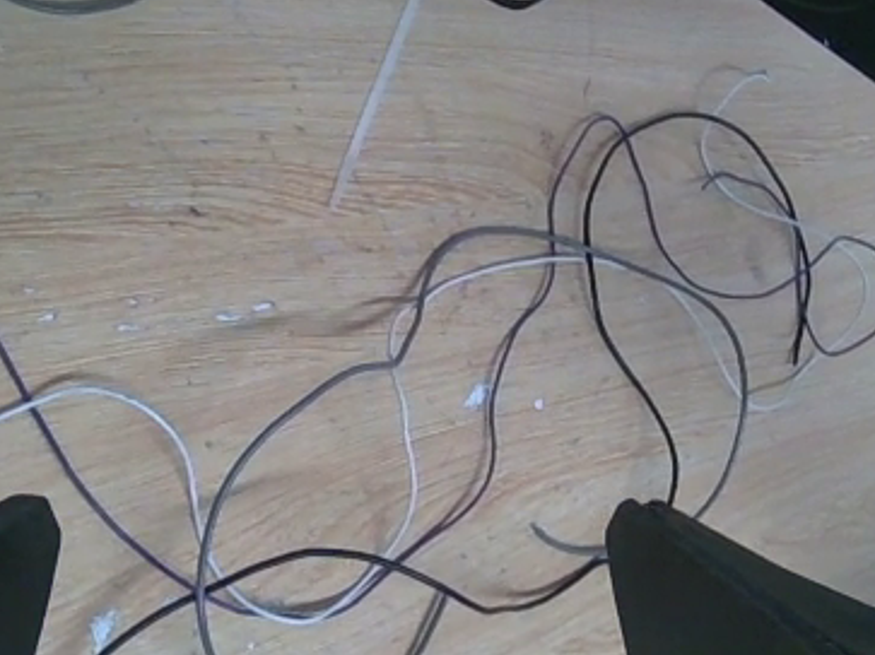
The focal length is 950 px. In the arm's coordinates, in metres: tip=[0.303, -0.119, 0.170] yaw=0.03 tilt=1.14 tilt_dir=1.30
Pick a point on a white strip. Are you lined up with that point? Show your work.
White strip: at (401, 34)
Going straight down, the gripper lands at: (14, 555)
Offset right in the image ≈ 0.146 m
Offset up in the image ≈ 0.217 m
Image right, in the arm's axes = (cos(yaw), sin(yaw)) = (cos(0.03), sin(0.03)) = (1.000, 0.030)
Image up, in the arm's axes = (-sin(yaw), cos(yaw)) = (-0.030, 1.000)
Move = offset right · image right + offset up · image up = 0.146 · (1.000, 0.030) + 0.217 · (-0.030, 1.000) = (0.139, 0.221) m
Target = tip + move = (0.303, -0.119) + (0.139, 0.221) = (0.442, 0.102) m
Distance to move = √(0.139² + 0.221²) = 0.261 m
Lined up (within 0.02 m)? 0.261 ≥ 0.02, so no
